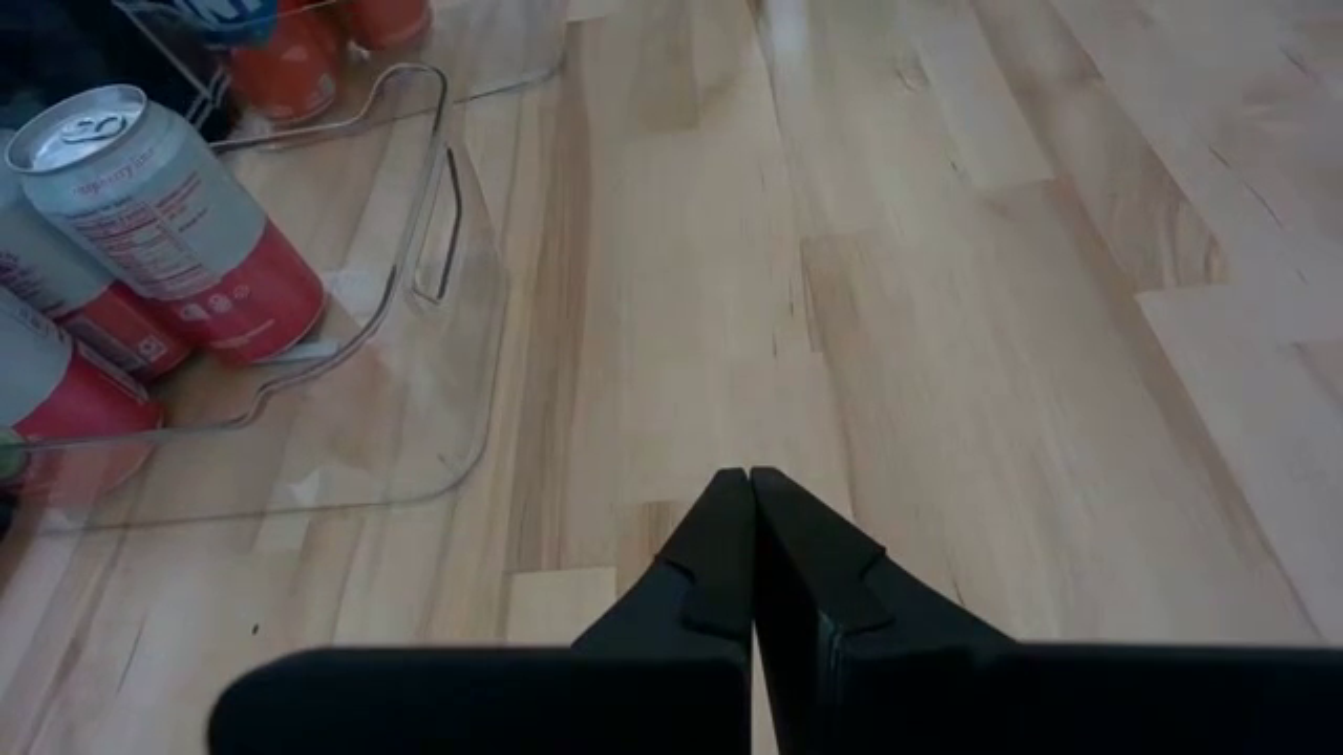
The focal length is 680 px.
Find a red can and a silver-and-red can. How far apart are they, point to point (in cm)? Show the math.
Red can: pixel (72, 399), depth ≈ 28.5 cm
Silver-and-red can: pixel (129, 185), depth ≈ 26.8 cm
Gap across the image ≈ 9.4 cm
Depth gap = 28.5 − 26.8 = 1.7 cm
Distance = √(gap across the image² + depth gap²) = √(9.4² + 1.7²) = 9.6 cm
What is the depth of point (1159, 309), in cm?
29.4
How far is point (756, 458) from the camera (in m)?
0.281
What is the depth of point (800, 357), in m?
0.306
